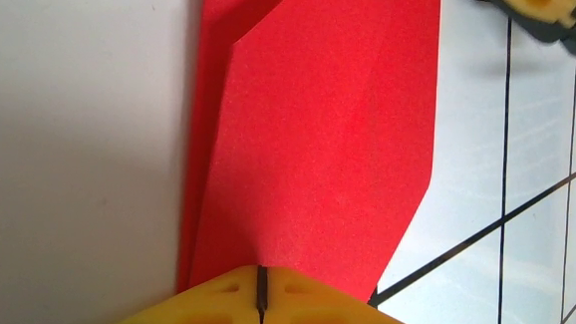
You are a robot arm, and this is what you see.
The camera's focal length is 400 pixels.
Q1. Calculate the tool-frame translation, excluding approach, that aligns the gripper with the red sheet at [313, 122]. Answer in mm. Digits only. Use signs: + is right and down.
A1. (12, -35)

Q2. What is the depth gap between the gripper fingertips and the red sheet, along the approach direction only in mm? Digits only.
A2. 19

